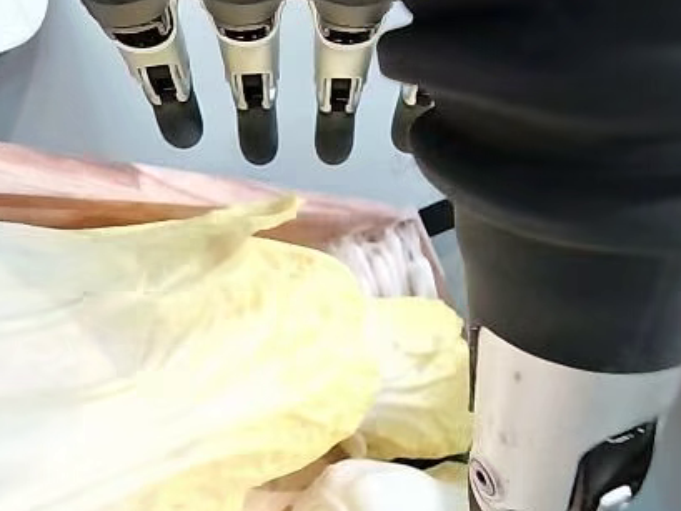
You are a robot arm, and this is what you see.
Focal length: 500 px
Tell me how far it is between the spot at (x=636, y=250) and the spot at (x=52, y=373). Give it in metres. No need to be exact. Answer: A straight line from the spot at (x=636, y=250) to the spot at (x=52, y=373) would be 0.15 metres long.
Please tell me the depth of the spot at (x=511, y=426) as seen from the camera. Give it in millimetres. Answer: Measured from the camera, the spot at (x=511, y=426) is 97 millimetres away.
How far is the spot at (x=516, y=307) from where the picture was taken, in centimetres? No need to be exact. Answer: The spot at (x=516, y=307) appears at a camera distance of 8 centimetres.
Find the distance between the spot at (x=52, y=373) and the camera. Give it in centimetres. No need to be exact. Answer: The estimated depth of the spot at (x=52, y=373) from the camera is 15 centimetres.
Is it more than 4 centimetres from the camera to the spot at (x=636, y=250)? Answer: Yes
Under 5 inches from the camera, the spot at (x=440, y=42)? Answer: Yes
